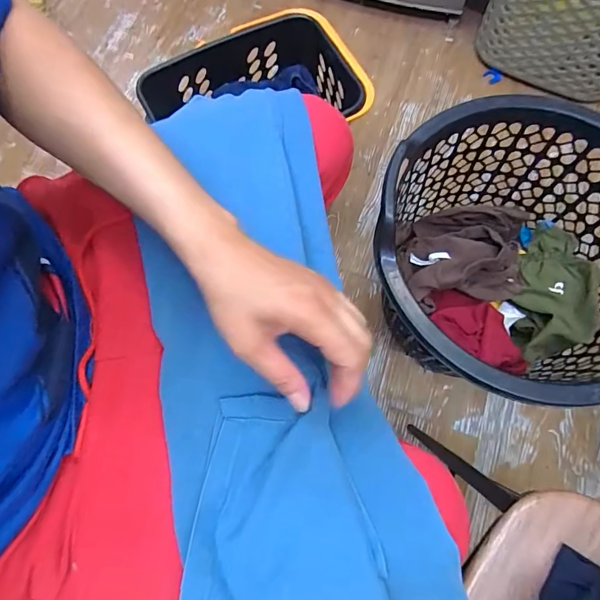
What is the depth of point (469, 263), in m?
0.681
